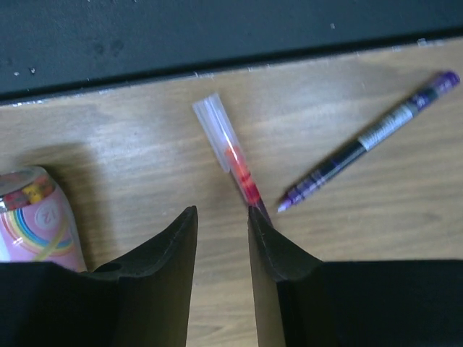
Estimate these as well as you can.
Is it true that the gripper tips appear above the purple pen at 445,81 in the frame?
No.
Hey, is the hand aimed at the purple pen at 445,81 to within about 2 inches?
No.
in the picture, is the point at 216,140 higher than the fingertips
Yes.
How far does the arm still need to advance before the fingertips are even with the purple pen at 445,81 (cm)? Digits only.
5.2
